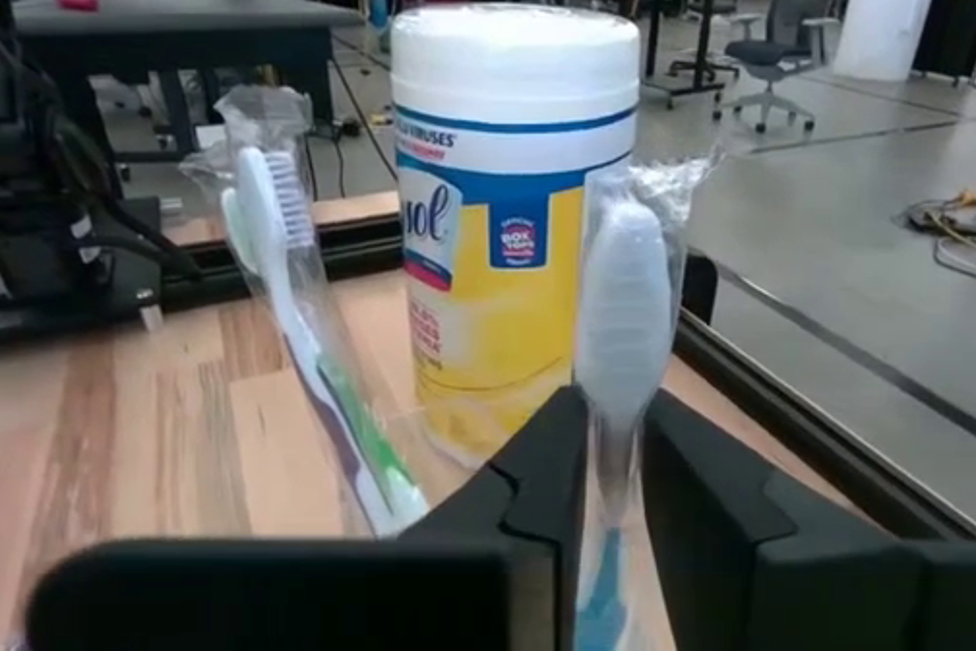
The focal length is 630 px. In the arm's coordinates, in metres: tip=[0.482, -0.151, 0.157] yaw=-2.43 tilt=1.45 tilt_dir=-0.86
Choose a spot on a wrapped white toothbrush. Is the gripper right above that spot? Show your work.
Wrapped white toothbrush: at (624, 322)
Where the gripper would land: below the picture
Error right in the picture ≈ 0.001 m
Error up in the picture ≈ -0.008 m (measured parallel to the ground, though from here the point appears above the landing spot)
Picture right, in the arm's axes = (cos(yaw), sin(yaw)) = (cos(-2.43), sin(-2.43)) = (-0.757, -0.653)
Picture up, in the arm's axes = (-sin(yaw), cos(yaw)) = (0.653, -0.757)
Move = error right · picture right + error up · picture up = 0.001 · (-0.757, -0.653) + (-0.008) · (0.653, -0.757) = (-0.006, 0.005) m
Goal = tip + move = (0.482, -0.151) + (-0.006, 0.005) = (0.476, -0.146) m
Length of the move = √((-0.006)² + 0.005²) = 0.008 m
Lined up (within 0.02 m)? 0.008 < 0.02, so yes
